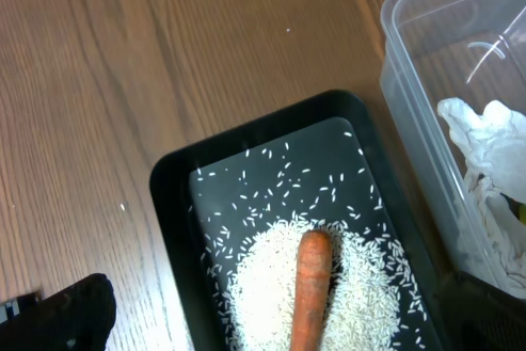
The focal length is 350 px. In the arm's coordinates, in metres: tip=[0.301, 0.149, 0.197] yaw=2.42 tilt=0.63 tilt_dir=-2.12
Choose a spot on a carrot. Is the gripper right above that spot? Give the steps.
Carrot: pixel (315, 255)
Where the gripper would land: (300, 250)
Gap right in the image ≈ 0.011 m
Gap up in the image ≈ -0.004 m
Image right, in the arm's axes = (cos(yaw), sin(yaw)) = (cos(2.42), sin(2.42)) = (-0.751, 0.661)
Image up, in the arm's axes = (-sin(yaw), cos(yaw)) = (-0.661, -0.751)
Move = gap right × image right + gap up × image up = 0.011 × (-0.751, 0.661) + (-0.004) × (-0.661, -0.751) = (-0.006, 0.010) m
Target = tip + move = (0.301, 0.149) + (-0.006, 0.010) = (0.295, 0.159) m
Distance to move = √((-0.006)² + 0.010²) = 0.012 m
Lined up (within 0.02 m)? 0.012 < 0.02, so yes
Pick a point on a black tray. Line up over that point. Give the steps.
Black tray: pixel (309, 125)
Where the gripper would land: (300, 250)
Gap right in the image ≈ 0.008 m
Gap up in the image ≈ 0.108 m
Image right, in the arm's axes = (cos(yaw), sin(yaw)) = (cos(2.42), sin(2.42)) = (-0.751, 0.661)
Image up, in the arm's axes = (-sin(yaw), cos(yaw)) = (-0.661, -0.751)
Move = gap right × image right + gap up × image up = 0.008 × (-0.751, 0.661) + 0.108 × (-0.661, -0.751) = (-0.077, -0.076) m
Target = tip + move = (0.301, 0.149) + (-0.077, -0.076) = (0.224, 0.073) m
Distance to move = √((-0.077)² + (-0.076)²) = 0.108 m
Lined up before moving (within 0.02 m)? 0.108 ≥ 0.02, so no
